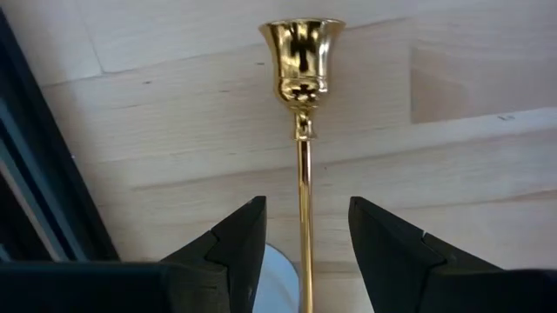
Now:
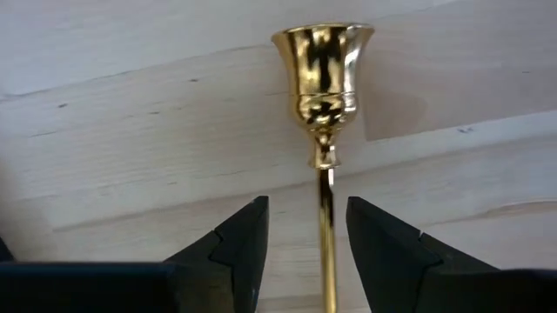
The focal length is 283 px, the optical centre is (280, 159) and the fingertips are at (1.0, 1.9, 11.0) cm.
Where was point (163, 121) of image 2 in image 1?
[232, 98]
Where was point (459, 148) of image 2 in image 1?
[498, 134]
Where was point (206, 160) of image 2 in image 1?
[262, 135]
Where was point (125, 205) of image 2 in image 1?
[191, 171]
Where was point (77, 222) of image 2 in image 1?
[151, 183]
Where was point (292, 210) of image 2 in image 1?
[336, 184]
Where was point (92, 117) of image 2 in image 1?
[171, 93]
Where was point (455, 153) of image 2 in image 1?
[494, 138]
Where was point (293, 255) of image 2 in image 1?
[337, 224]
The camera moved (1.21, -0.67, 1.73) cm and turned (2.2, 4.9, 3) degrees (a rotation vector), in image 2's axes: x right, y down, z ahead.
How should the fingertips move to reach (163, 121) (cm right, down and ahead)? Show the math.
In image 1: (232, 98)
Lens distortion: small
Without the rotation = (232, 98) rotated by (-2.2, -4.9, -3) degrees = (204, 112)
Shift in x = 204 - 163 = 41 px
Pixels from centre = 204 - 280 = -76 px
Depth = (focal length * move right - pixels from centre * move ahead) / shift = (283 * 1.21 - (-76) * 1.73) / 41 = (342.43 - (-131.48)) / 41 = 473.91 / 41 = 11.6 cm
Right of the camera = (x - centre x) * depth / focal length = (163 - 280) * 11.6 / 283 = -4.8 cm
Down from the camera = (y - centre y) * depth / focal length = (121 - 159) * 11.6 / 283 = -1.6 cm
From the fingertips = (right, down, depth) - fingertips = (-4.8, -1.6, 11.6) - (1.0, 1.9, 11.0) = (-5.8, -3.5, 0.6) cm
Between the fingers? no
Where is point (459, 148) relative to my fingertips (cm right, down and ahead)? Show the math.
In image 1: (498, 134)
Lens distortion: small
Without the rotation = (498, 134) rotated by (-2.2, -4.9, -3) degrees = (460, 136)
Shift in y = 136 - 148 = -12 px
Pixels from centre = 136 - 159 = -23 px
Depth = (focal length * move down - pixels from centre * move ahead) / shift = (283 * (-0.67) - (-23) * 1.73) / (-12) = (-189.61 - (-39.79)) / (-12) = -149.82 / (-12) = 12.5 cm
Right of the camera = (x - centre x) * depth / focal length = (459 - 280) * 12.5 / 283 = 7.9 cm
Down from the camera = (y - centre y) * depth / focal length = (148 - 159) * 12.5 / 283 = -0.5 cm
From the fingertips = (right, down, depth) - fingertips = (7.9, -0.5, 12.5) - (1.0, 1.9, 11.0) = (6.9, -2.4, 1.5) cm
Between the fingers? no
